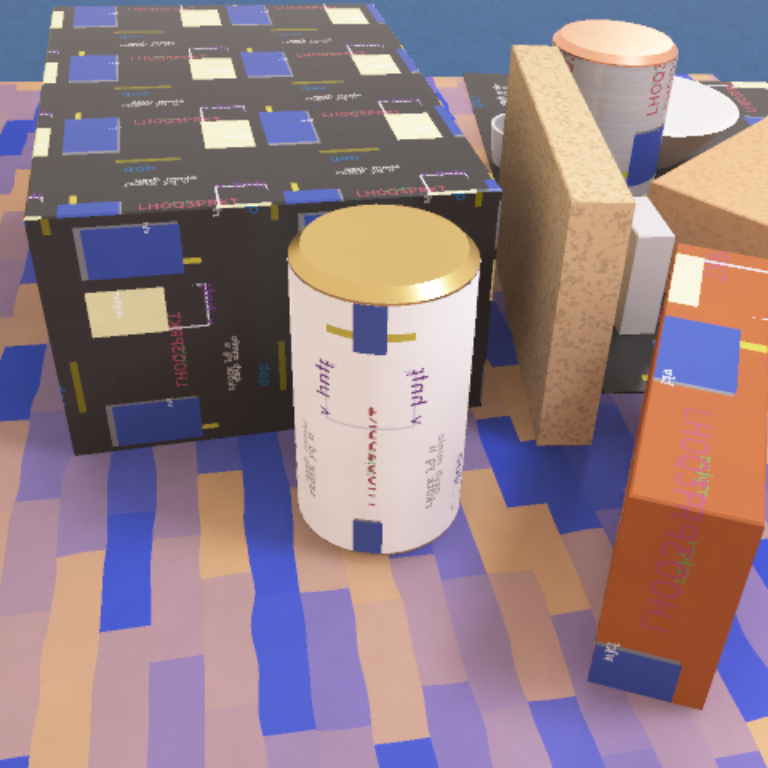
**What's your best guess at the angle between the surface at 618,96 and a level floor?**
90°

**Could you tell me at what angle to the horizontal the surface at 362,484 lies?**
90°

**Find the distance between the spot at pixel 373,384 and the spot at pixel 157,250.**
109 millimetres

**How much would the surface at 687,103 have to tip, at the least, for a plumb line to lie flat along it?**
41°

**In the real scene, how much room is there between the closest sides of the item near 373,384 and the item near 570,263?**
46 millimetres

